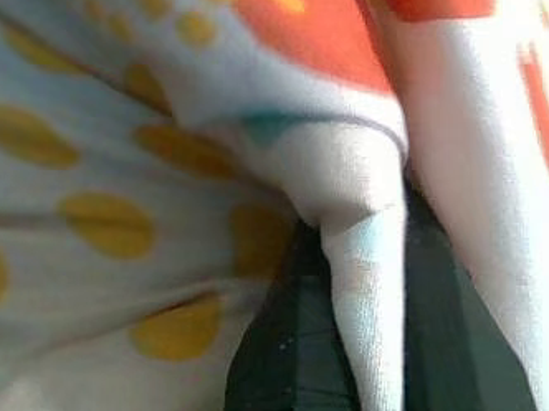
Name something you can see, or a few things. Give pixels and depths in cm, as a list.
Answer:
- pillow [164,45]: 8.7 cm

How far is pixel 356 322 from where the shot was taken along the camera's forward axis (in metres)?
0.07

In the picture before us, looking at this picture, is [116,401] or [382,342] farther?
[116,401]

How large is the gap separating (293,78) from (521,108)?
32mm

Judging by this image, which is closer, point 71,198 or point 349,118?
point 349,118

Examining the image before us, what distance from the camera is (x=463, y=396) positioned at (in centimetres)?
6.7

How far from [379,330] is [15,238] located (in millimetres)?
55

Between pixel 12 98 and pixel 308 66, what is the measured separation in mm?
50

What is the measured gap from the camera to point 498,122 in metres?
0.09

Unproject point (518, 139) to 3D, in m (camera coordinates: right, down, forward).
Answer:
(0.032, -0.009, 0.088)

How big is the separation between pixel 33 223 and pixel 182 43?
36 mm

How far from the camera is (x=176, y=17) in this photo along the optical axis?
8.5cm

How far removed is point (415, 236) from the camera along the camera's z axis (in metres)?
0.08

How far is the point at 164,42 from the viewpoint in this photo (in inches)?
3.43

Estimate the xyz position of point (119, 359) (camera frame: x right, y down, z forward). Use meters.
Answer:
(-0.022, 0.021, 0.097)

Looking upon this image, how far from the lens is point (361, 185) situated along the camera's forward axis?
8.5cm

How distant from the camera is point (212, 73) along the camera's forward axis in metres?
0.08
